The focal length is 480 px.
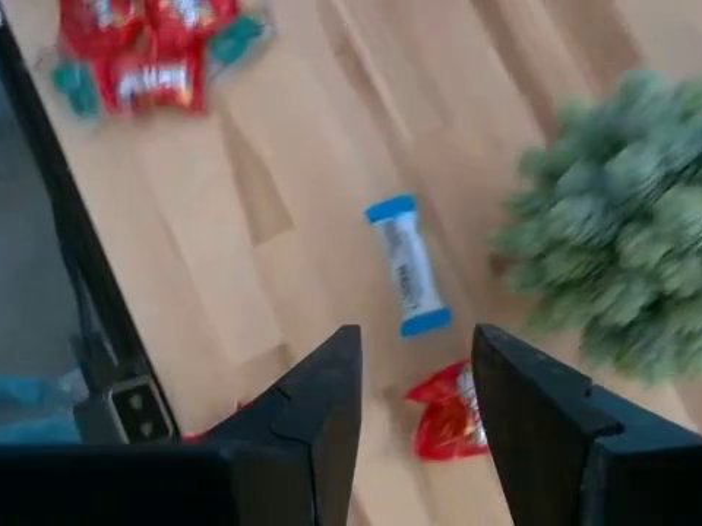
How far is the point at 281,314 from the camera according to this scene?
1.093 ft

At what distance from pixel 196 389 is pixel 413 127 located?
0.779 ft

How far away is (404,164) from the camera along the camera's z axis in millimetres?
330

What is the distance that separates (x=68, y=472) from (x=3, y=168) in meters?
1.56

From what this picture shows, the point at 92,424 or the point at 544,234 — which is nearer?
the point at 544,234

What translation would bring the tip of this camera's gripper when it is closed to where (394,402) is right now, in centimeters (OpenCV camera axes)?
(1.2, 7.6, 21.1)

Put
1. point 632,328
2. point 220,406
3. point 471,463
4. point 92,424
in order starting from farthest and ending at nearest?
point 220,406
point 471,463
point 92,424
point 632,328

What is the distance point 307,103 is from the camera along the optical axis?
34.2 centimetres

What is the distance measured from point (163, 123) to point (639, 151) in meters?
0.31

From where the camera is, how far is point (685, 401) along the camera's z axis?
0.971 ft

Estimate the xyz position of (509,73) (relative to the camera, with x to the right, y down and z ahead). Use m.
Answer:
(0.111, -0.133, 0.325)

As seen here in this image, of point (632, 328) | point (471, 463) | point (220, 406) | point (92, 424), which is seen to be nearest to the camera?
point (632, 328)

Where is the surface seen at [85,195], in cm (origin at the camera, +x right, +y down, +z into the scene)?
(-19.4, -5.0, 35.8)

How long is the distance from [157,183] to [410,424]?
24.7 centimetres

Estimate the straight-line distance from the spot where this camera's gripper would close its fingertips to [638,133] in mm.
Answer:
155

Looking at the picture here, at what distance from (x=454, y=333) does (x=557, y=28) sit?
0.741 ft

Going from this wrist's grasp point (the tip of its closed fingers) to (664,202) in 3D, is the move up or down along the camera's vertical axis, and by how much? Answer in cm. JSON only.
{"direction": "up", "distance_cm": 4.2}

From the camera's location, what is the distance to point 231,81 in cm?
35.0

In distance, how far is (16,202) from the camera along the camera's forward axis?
50.59 inches

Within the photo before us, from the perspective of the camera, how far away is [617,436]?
0.188 ft

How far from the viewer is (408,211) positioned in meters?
0.31

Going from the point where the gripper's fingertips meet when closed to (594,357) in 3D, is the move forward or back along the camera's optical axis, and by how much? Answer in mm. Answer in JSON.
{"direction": "forward", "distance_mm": 110}

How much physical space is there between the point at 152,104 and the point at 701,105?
334 mm

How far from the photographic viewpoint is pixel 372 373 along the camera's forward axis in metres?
0.32

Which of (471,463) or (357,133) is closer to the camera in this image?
(471,463)

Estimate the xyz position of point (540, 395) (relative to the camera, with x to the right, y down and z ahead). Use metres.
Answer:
(0.029, 0.020, 0.070)

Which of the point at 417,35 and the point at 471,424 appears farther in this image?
the point at 417,35
